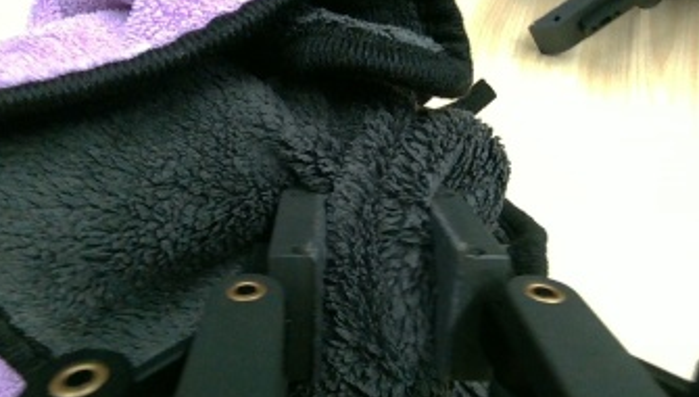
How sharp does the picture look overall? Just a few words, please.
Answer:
Rather soft and slightly blurry
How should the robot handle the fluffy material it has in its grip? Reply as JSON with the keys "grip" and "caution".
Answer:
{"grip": "pinch a fold gently between both fingers", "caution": "lift slowly so the fabric does not slip or snag"}
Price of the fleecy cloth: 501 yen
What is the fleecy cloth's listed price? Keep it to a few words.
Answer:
501 yen
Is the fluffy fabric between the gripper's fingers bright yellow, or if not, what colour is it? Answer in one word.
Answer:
Black
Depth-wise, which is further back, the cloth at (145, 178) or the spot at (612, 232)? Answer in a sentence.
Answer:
Of the cloth at (145, 178) and the spot at (612, 232), the one sitting further away is the spot at (612, 232).
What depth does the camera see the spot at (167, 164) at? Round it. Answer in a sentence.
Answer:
Looking through the camera, the spot at (167, 164) is about 4 in away.
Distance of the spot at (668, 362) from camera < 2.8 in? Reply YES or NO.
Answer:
NO.
